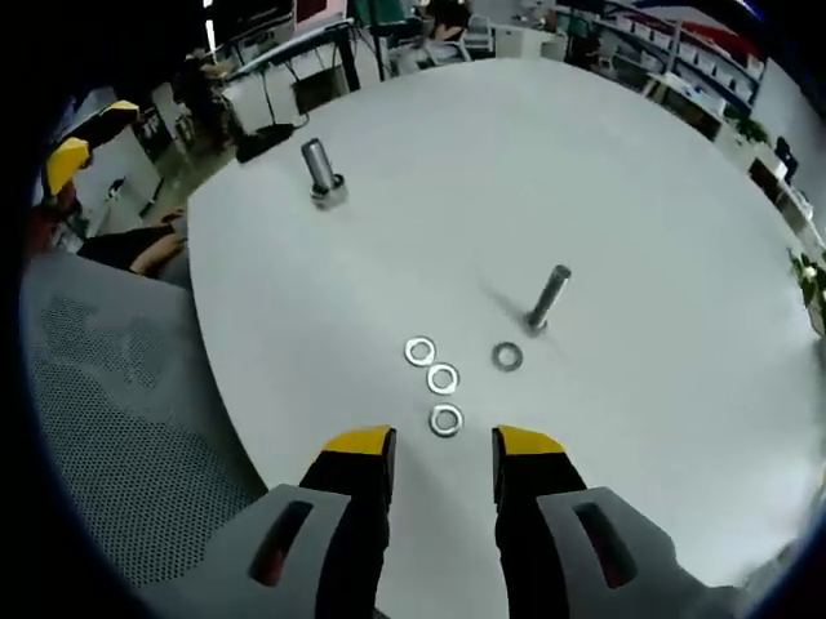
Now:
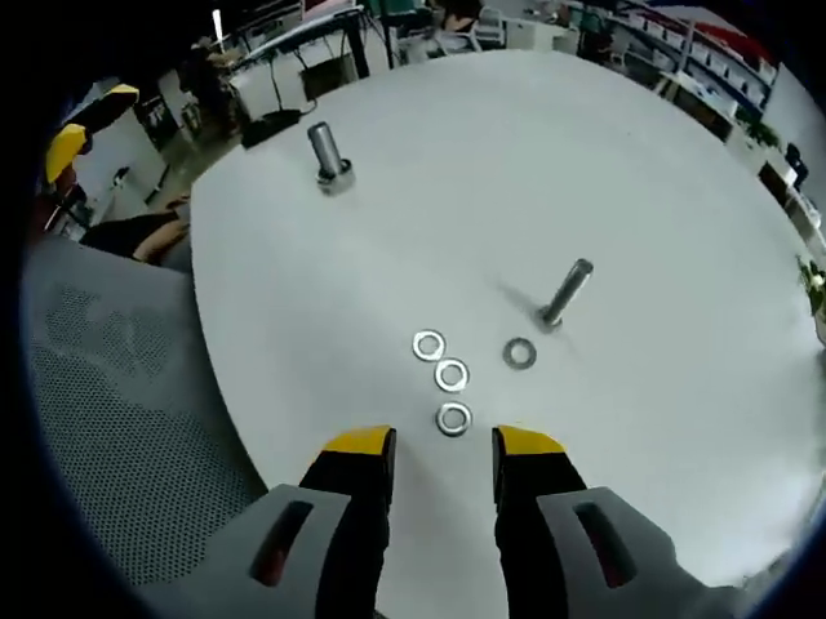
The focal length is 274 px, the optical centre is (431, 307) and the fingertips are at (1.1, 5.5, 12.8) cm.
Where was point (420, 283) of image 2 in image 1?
[411, 292]
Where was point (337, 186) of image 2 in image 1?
[330, 201]
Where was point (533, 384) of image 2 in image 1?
[521, 386]
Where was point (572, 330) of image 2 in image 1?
[558, 334]
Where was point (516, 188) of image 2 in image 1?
[503, 198]
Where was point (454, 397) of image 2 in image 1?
[446, 399]
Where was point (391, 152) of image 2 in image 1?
[382, 166]
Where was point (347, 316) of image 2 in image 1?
[342, 325]
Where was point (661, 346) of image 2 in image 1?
[648, 345]
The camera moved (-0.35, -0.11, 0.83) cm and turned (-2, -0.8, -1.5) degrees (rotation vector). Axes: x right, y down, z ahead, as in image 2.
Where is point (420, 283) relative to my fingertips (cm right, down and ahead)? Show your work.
Match in image 1: (411, 292)
Lens distortion: small
With the camera's turn undone = (411, 292) rotated by (2, 0.8, 1.5) degrees = (415, 282)
Shift in x = 415 - 420 = -5 px, too small to triangulate
Depth ≈ 17.4 cm
Right of the camera = (x - centre x) * depth / focal length = (420 - 431) * 17.4 / 274 = -0.7 cm
Down from the camera = (y - centre y) * depth / focal length = (283 - 307) * 17.4 / 274 = -1.5 cm
From the fingertips = (right, down, depth) - fingertips = (-0.7, -1.5, 17.4) - (1.1, 5.5, 12.8) = (-1.8, -7.0, 4.6) cm
Would closing now pinch that exact spot? no
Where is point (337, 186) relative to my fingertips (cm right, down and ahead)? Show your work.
Match in image 1: (330, 201)
Lens distortion: too large to triangulate
Depth ≈ 21.8 cm
Right of the camera ≈ -8.5 cm
Down from the camera ≈ -10.9 cm
From the fingertips = (right, down, depth) - fingertips = (-8.5, -10.9, 21.8) - (1.1, 5.5, 12.8) = (-9.6, -16.4, 9.0) cm
Would closing now pinch that exact spot? no
